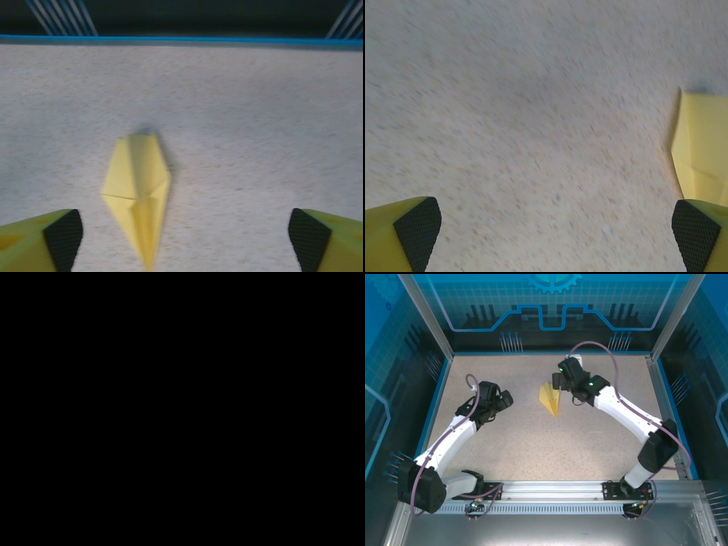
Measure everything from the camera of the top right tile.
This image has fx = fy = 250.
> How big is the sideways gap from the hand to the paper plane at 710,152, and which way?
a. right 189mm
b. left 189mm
a
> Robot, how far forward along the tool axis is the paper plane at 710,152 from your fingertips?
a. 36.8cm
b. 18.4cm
b
